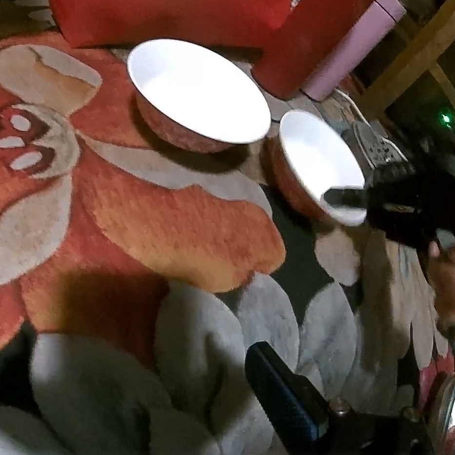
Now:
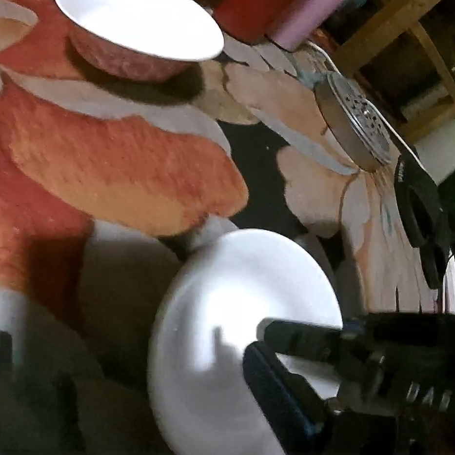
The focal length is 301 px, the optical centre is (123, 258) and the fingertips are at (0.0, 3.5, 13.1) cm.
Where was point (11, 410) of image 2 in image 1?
[96, 434]
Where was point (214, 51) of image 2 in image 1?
[264, 131]
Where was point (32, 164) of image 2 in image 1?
[114, 229]
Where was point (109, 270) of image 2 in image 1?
[178, 322]
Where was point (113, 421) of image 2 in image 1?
[177, 442]
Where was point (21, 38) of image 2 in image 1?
[89, 100]
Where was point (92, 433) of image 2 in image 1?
[163, 454]
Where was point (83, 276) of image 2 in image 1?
[157, 327]
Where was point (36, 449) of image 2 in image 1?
out of view
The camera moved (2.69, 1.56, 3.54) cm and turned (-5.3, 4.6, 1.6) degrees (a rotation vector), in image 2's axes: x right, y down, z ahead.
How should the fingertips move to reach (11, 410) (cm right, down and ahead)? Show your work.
In image 1: (96, 434)
Lens distortion: too large to triangulate
Estimated depth ~ 11.8 cm
Right of the camera ~ -5.1 cm
Down from the camera ~ 6.9 cm
From the fingertips = (right, down, depth) - fingertips = (-5.1, 6.9, 11.8) - (0.0, 3.5, 13.1) = (-5.1, 3.4, -1.3) cm
Between the fingers? no
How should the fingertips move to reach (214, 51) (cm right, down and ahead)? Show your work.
In image 1: (264, 131)
Lens distortion: too large to triangulate
Estimated depth ~ 14.6 cm
Right of the camera ~ 5.6 cm
Down from the camera ~ -12.7 cm
From the fingertips = (right, down, depth) - fingertips = (5.6, -12.7, 14.6) - (0.0, 3.5, 13.1) = (5.6, -16.2, 1.5) cm
Between the fingers? no
